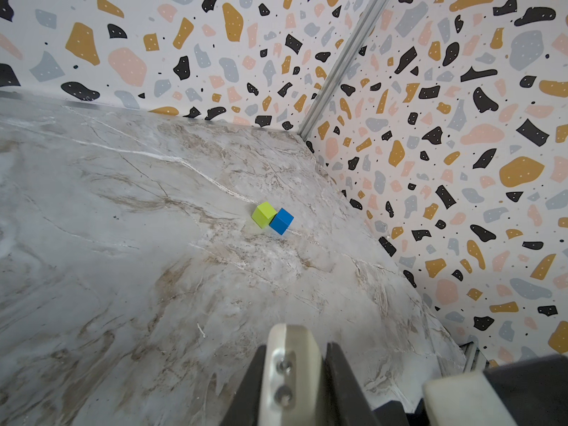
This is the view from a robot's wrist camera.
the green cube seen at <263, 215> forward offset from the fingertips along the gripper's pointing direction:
32.8 cm
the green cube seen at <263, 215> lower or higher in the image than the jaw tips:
higher
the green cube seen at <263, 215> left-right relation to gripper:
left
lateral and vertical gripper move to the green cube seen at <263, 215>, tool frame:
left 5.3 cm, then down 9.1 cm
